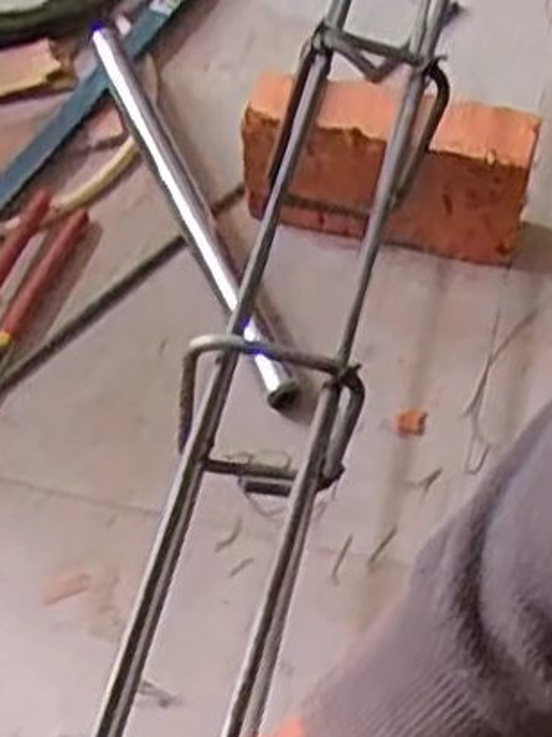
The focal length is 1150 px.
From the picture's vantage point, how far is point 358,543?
2.238ft

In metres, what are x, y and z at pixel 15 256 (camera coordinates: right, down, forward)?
(-0.184, -0.078, 0.808)

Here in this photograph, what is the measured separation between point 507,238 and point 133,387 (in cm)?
26.6

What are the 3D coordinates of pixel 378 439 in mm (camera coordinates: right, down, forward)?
(64, 45, 721)

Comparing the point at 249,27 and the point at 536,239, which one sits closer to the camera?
the point at 536,239

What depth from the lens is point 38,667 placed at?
0.650 meters

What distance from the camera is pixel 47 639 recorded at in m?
0.661

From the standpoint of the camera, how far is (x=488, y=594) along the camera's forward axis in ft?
0.952

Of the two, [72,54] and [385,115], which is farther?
[72,54]

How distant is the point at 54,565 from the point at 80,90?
393mm

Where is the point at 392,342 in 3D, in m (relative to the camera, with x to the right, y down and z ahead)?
(0.075, -0.016, 0.749)

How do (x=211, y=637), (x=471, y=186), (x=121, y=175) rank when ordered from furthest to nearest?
(x=121, y=175) > (x=471, y=186) > (x=211, y=637)

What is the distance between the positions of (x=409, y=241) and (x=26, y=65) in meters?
0.353

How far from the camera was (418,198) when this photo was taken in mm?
753

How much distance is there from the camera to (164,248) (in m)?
0.795

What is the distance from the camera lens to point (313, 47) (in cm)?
63.1

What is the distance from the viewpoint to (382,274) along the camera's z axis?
2.518 feet

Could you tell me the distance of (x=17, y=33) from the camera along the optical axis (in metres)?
0.937

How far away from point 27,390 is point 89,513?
0.321 ft

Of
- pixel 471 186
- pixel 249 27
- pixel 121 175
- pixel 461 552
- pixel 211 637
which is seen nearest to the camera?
pixel 461 552

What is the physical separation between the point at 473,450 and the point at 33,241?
0.342 m

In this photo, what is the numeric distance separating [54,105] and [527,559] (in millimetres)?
700

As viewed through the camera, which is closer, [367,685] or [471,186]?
[367,685]
